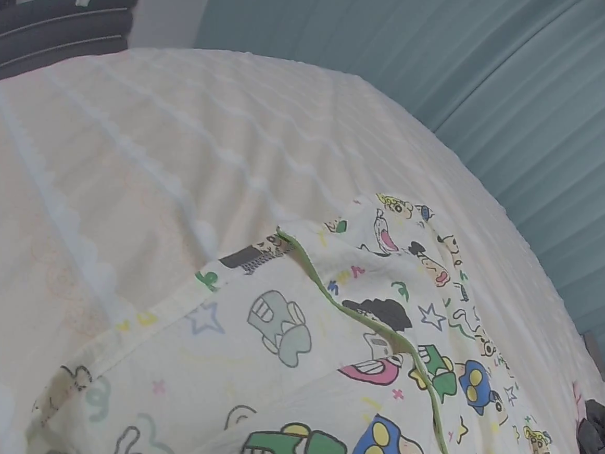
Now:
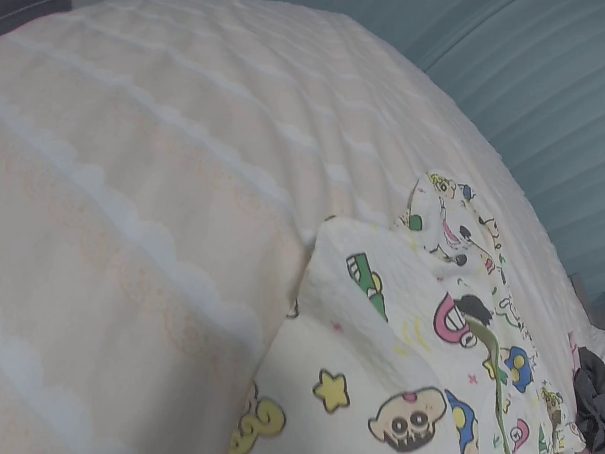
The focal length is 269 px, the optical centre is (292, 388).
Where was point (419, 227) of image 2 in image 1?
[343, 229]
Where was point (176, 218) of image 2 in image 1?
[89, 207]
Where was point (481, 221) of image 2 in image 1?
[439, 238]
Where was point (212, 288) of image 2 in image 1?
[91, 253]
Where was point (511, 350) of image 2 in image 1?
[467, 365]
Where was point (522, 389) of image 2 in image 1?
[480, 411]
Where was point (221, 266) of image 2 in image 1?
[106, 239]
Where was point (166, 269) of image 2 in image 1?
[66, 239]
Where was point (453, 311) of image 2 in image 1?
moved
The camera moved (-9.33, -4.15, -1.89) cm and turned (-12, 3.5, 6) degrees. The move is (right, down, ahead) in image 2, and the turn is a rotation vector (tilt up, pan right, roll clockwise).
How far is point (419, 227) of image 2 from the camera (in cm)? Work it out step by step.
Same point in image 1: (343, 229)
Lens distortion: too large to triangulate
Depth by eye: about 19.0 cm
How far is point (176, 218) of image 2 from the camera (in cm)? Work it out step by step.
Same point in image 1: (89, 207)
Lens distortion: too large to triangulate
Depth by eye: about 11.2 cm
